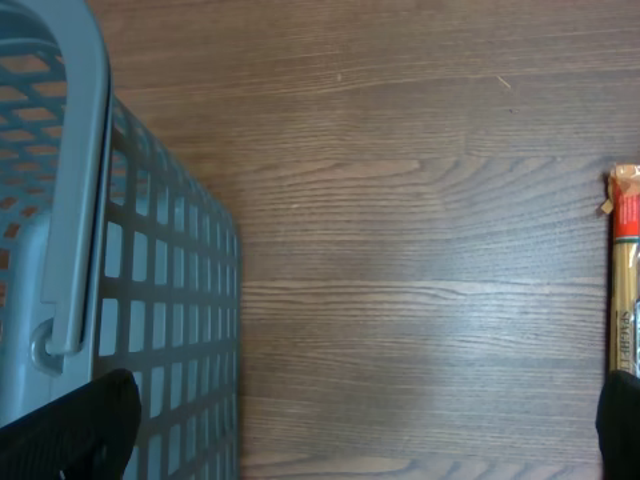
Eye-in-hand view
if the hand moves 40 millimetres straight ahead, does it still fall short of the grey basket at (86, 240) Yes
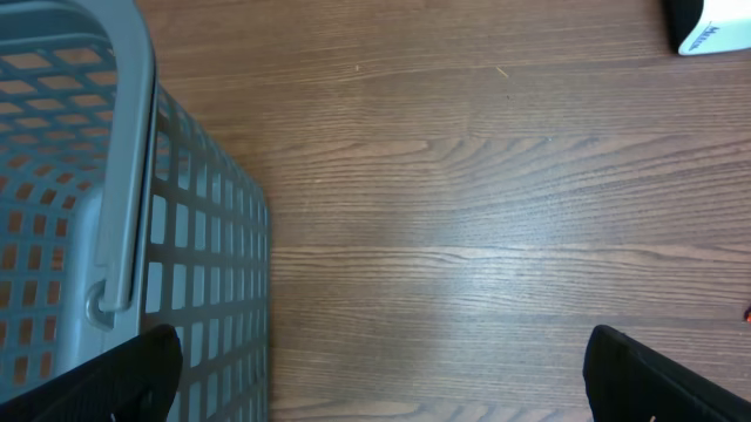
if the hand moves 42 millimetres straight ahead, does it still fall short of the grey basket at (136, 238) Yes
